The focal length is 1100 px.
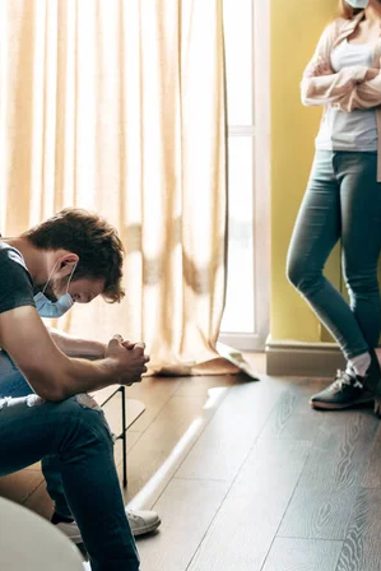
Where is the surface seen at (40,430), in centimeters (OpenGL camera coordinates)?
(-28, -27, -204)

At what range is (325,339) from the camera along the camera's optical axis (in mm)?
3984

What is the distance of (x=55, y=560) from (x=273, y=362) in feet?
9.74

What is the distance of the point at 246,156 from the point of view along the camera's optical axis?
13.9 feet

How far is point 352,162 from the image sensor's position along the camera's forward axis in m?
3.55

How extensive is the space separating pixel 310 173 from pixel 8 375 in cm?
170

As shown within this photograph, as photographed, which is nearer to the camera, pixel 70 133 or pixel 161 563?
pixel 161 563

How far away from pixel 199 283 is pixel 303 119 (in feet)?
2.29

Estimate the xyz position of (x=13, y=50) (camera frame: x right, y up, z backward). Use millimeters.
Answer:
(-625, 830, -3904)

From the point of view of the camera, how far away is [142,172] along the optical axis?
12.9 feet

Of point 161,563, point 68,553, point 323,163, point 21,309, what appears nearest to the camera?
point 68,553

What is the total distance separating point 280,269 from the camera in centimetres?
401

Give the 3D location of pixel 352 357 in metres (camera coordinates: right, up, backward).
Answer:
(0.53, -0.24, -3.63)

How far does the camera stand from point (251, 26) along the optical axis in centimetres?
414

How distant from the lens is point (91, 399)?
214 centimetres

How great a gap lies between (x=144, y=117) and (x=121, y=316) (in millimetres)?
724

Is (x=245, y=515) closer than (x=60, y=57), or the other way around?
(x=245, y=515)

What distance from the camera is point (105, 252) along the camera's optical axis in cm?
225

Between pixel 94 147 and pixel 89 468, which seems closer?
pixel 89 468

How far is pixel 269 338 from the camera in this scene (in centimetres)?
408

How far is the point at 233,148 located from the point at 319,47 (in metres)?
0.67

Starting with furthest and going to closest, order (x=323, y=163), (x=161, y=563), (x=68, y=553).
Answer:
(x=323, y=163) → (x=161, y=563) → (x=68, y=553)

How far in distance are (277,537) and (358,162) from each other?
4.53 feet
